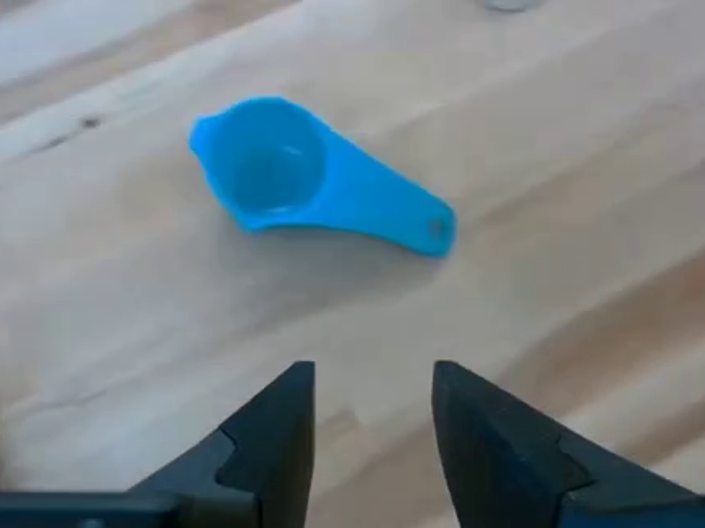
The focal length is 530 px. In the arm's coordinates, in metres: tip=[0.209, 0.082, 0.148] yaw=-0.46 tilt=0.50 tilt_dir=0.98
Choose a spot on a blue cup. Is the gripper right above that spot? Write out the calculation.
Blue cup: pixel (290, 177)
Going straight down, the gripper lands at: (330, 381)
Offset right in the picture ≈ -0.021 m
Offset up in the picture ≈ 0.099 m
Picture right, in the arm's axes = (cos(yaw), sin(yaw)) = (cos(-0.46), sin(-0.46)) = (0.896, -0.444)
Picture up, in the arm's axes = (-sin(yaw), cos(yaw)) = (0.444, 0.896)
Move = offset right × picture right + offset up × picture up = -0.021 × (0.896, -0.444) + 0.099 × (0.444, 0.896) = (0.025, 0.098) m
New position = tip + move = (0.209, 0.082) + (0.025, 0.098) = (0.234, 0.180) m
Length of the move = √(0.025² + 0.098²) = 0.101 m
Lined up (within 0.02 m)? 0.101 ≥ 0.02, so no
